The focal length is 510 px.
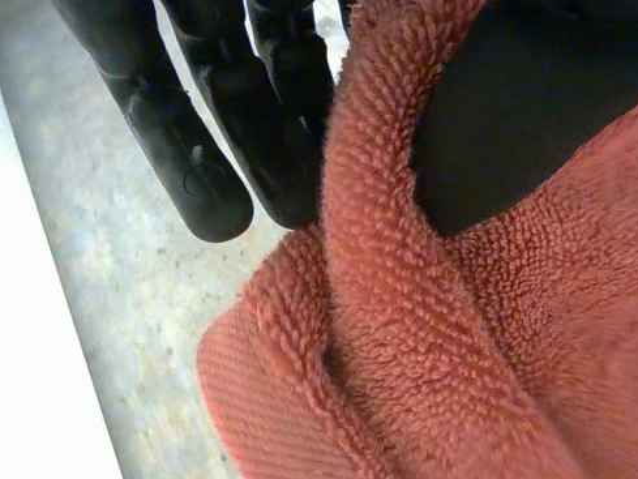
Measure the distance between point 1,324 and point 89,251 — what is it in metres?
0.175

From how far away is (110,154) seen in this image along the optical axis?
0.835m

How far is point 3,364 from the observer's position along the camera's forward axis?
0.605 m

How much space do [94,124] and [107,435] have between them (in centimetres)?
49.1

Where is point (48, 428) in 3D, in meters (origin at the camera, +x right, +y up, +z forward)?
(-0.307, -0.216, 0.606)

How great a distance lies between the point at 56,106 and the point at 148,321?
44.6 centimetres

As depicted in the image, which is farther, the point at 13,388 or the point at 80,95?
the point at 80,95

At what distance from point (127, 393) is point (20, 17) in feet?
2.559

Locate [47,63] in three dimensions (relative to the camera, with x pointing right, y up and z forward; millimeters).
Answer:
(-489, 319, 952)

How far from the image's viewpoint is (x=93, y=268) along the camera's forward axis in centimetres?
77.5

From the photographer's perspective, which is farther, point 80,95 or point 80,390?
point 80,95

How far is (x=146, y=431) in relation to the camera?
2.197ft

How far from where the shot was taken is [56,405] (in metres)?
0.639

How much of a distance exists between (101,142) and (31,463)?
1.608ft

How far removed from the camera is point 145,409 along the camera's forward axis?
68.1 centimetres

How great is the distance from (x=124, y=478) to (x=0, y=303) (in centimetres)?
26.5

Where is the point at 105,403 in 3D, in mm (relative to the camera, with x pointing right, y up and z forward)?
(-283, -218, 699)

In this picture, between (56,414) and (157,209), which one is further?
(157,209)

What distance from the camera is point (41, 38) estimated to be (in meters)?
0.981

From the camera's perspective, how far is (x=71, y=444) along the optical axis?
0.625m

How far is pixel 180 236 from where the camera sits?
749mm
